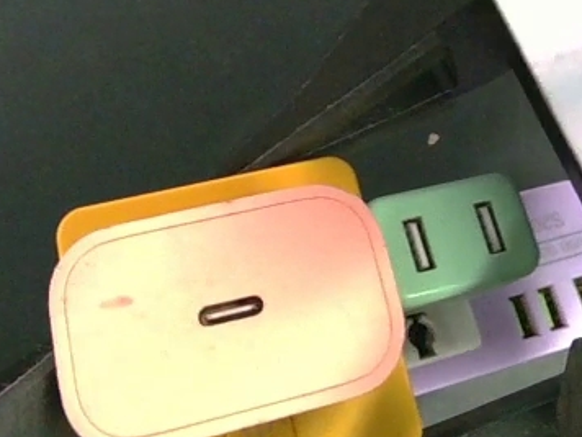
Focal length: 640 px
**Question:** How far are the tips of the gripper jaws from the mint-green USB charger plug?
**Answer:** From the fingertips, the distance to the mint-green USB charger plug comes to 60 millimeters.

